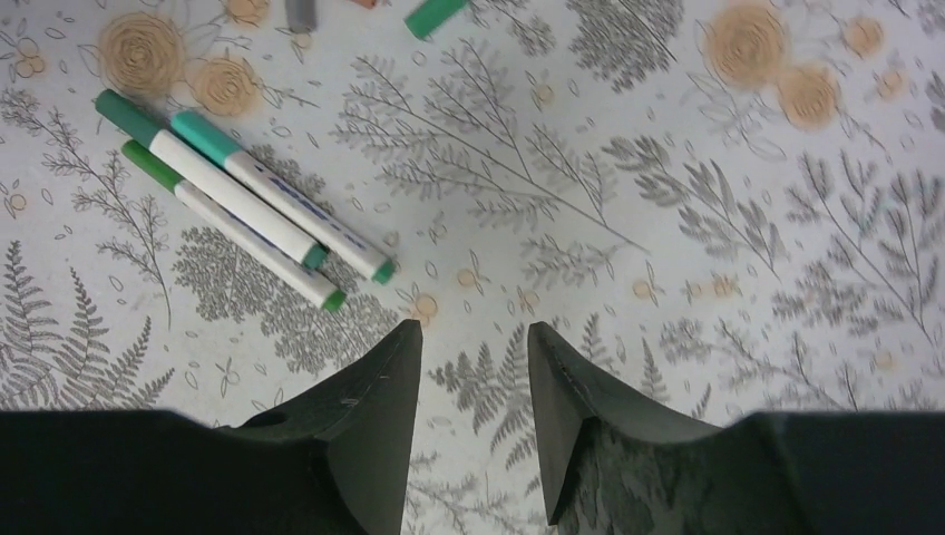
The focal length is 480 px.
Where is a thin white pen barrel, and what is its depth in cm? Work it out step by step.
Position in the image: (317, 289)
Opposite edges: (175, 190), (327, 296)
Apparent size = √((327 − 175)² + (296 − 190)²) = 185 px
Physical size ≈ 8.5 cm
Distance from the camera = focal length × physical size ÷ apparent size = 480 × 8.5 ÷ 185 = 22.1 cm
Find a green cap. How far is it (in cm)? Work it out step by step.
Position in the image: (136, 153)
Opposite edges: (125, 144), (176, 184)
Apparent size = √((176 − 125)² + (184 − 144)²) = 65 px
Physical size ≈ 2.9 cm
Distance from the camera = focal length × physical size ÷ apparent size = 480 × 2.9 ÷ 65 = 21.4 cm
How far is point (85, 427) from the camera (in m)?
0.03
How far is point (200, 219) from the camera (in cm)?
23.4
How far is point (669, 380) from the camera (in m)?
0.25
